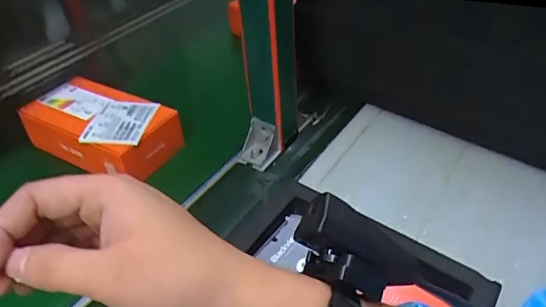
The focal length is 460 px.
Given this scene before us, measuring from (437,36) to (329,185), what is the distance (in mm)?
207

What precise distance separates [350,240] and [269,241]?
197 millimetres

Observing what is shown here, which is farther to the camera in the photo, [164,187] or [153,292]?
[164,187]

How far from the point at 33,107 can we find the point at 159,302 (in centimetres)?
50.0

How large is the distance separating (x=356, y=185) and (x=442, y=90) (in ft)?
0.580

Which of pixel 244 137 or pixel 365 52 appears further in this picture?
pixel 244 137

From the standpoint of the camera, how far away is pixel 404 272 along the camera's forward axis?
26.9cm

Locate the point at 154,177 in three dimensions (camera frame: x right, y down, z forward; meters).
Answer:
(-0.158, 0.032, 0.615)

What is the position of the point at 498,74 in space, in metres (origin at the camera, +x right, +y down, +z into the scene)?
(0.312, -0.109, 0.639)

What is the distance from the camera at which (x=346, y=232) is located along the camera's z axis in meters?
0.256

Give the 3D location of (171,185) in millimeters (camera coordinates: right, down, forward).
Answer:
(-139, 43, 628)

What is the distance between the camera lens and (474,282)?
0.400 metres

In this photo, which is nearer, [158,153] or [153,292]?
[153,292]

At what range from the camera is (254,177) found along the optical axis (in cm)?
55.8

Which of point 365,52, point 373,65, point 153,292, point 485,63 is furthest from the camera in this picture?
point 485,63

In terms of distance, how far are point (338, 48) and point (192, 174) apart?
0.870 ft

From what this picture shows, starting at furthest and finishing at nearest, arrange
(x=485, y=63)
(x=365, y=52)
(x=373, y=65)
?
1. (x=485, y=63)
2. (x=373, y=65)
3. (x=365, y=52)

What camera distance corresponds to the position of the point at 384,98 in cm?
65.1

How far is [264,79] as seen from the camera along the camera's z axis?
1.873ft

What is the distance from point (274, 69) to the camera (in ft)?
1.775

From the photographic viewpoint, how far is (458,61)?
1.808ft

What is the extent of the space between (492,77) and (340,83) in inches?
8.38

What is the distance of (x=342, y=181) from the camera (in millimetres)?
546
